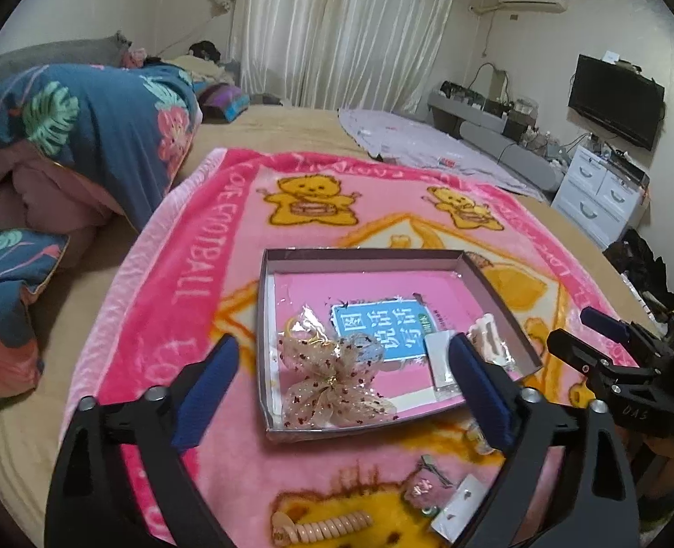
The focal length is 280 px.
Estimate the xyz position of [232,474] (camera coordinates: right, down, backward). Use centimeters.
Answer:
(-8.6, 16.5, -17.1)

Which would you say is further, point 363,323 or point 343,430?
point 363,323

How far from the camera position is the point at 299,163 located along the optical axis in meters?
0.635

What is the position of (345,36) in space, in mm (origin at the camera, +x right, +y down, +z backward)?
(70, -2198, -1856)

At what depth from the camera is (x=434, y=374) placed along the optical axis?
0.266 metres

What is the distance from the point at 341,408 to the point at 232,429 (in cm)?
9.9

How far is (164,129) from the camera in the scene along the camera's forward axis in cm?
35.4

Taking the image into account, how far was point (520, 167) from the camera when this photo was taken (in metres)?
1.571

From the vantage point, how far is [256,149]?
760 millimetres

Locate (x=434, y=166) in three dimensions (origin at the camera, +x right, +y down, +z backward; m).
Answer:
(0.316, -0.347, -0.806)

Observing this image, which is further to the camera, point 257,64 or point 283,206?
point 257,64

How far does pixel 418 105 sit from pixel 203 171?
9.286ft

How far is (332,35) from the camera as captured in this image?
6.029ft

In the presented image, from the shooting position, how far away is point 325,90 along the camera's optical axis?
7.327 ft

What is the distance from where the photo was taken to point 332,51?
195.8 cm

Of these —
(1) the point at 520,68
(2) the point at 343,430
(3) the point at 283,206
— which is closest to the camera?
(2) the point at 343,430

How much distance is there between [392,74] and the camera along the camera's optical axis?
2.211m

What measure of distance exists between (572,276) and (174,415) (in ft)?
2.402

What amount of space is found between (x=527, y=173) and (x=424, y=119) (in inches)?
61.75

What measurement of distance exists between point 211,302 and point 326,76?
8.641 ft

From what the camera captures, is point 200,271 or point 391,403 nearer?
point 391,403

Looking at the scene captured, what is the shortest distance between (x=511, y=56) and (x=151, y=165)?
10.051 feet

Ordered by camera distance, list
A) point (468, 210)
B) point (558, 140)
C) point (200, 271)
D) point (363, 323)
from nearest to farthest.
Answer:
point (363, 323) → point (200, 271) → point (468, 210) → point (558, 140)
